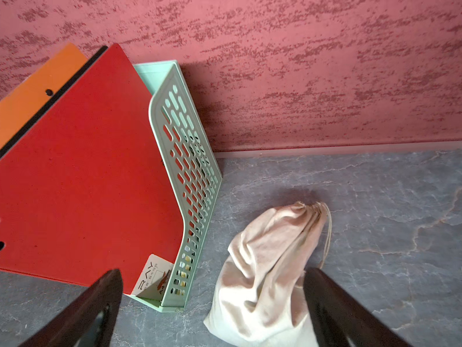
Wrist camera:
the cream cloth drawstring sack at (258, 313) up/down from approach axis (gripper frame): 14 cm down.
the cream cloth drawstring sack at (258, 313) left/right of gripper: Right.
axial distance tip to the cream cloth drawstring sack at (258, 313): 6 cm.
